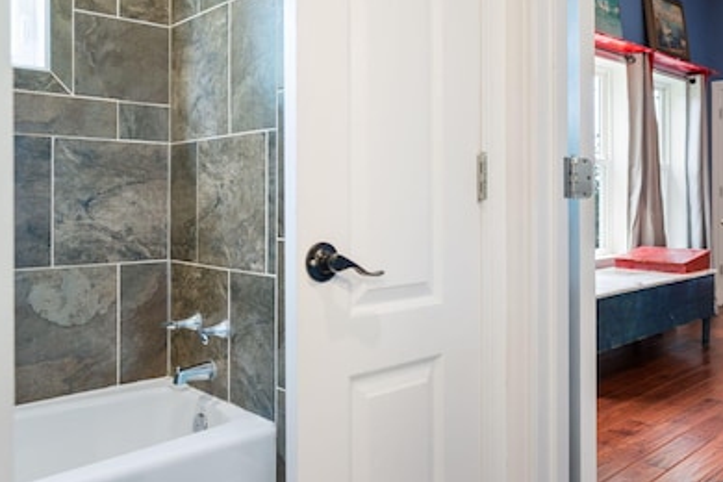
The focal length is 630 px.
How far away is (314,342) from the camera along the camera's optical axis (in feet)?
3.47

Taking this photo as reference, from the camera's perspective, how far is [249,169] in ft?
6.94

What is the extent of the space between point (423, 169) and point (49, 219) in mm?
1656

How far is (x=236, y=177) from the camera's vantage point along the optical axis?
218 cm

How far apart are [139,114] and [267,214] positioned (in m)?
0.83

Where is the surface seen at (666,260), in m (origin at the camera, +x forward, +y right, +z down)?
(4.09, 2.03, 0.13)

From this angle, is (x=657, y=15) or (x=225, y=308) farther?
(x=657, y=15)

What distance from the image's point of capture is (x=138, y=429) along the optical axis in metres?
2.45

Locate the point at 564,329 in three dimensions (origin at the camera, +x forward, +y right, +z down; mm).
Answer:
(1383, 451, 194)

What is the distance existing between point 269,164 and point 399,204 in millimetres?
944

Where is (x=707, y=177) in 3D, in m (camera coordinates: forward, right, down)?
(5.36, 3.04, -0.56)

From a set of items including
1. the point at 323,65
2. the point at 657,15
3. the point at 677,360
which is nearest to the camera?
the point at 323,65

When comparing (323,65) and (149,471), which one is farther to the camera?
(149,471)

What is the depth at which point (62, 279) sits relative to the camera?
235 centimetres

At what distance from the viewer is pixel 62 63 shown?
230 centimetres

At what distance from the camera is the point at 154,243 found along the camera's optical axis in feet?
8.34

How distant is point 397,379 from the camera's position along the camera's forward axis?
1.19 metres

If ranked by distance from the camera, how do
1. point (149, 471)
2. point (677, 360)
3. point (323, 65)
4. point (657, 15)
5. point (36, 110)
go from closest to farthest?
point (323, 65)
point (149, 471)
point (36, 110)
point (677, 360)
point (657, 15)

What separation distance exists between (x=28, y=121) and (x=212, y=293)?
88 cm

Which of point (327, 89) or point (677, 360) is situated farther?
point (677, 360)

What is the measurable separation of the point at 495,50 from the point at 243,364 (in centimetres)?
139

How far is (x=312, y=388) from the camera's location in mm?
1054

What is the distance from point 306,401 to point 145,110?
71.3 inches
